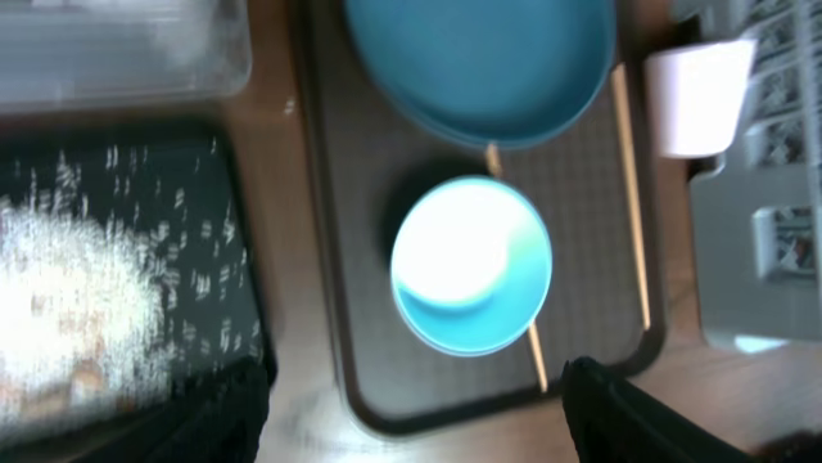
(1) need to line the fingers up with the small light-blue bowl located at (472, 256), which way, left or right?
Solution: Right, as far as I can tell.
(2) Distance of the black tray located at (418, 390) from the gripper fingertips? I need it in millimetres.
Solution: Close to 250mm.
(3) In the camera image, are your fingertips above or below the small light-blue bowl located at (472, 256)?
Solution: The fingertips appear below the small light-blue bowl located at (472, 256) in the camera image.
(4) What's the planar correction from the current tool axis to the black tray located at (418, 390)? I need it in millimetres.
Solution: Aligning the claw with the black tray located at (418, 390) in the gripper's own frame takes 3mm right and 184mm down.
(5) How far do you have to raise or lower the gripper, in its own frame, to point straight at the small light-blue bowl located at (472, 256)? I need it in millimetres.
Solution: The up/down move of the end effector in its own frame that lines it up with the small light-blue bowl located at (472, 256) is 94mm down.
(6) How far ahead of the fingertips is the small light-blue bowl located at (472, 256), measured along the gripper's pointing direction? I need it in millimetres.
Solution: The small light-blue bowl located at (472, 256) is 224mm ahead.
